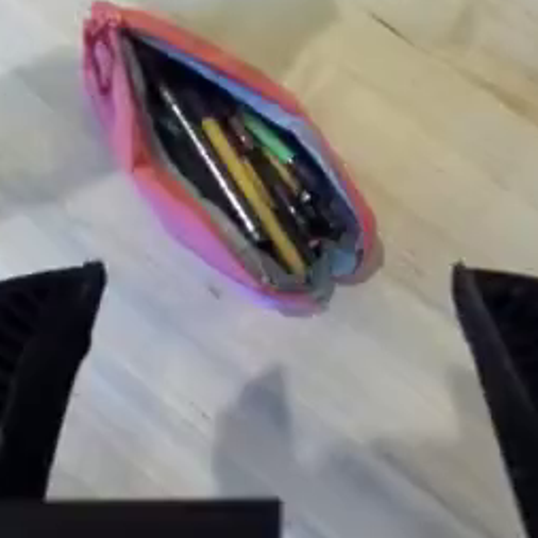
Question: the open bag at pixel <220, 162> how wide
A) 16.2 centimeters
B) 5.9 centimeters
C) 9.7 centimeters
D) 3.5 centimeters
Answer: C) 9.7 centimeters

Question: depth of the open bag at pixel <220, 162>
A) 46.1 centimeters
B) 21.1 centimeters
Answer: A) 46.1 centimeters

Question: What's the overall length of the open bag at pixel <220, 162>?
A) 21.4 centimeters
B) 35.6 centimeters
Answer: A) 21.4 centimeters

